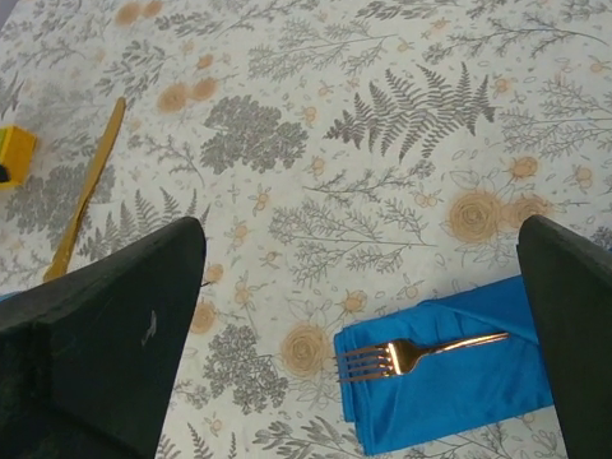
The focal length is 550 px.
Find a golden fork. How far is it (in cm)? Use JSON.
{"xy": [390, 358], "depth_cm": 39.2}
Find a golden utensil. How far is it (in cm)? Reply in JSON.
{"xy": [63, 253], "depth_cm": 56.7}
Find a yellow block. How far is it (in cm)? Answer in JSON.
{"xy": [7, 144], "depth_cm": 62.9}
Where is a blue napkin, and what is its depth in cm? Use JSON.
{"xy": [476, 386], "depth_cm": 37.0}
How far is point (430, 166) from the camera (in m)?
0.470
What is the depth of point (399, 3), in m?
0.561
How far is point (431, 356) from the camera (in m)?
0.388
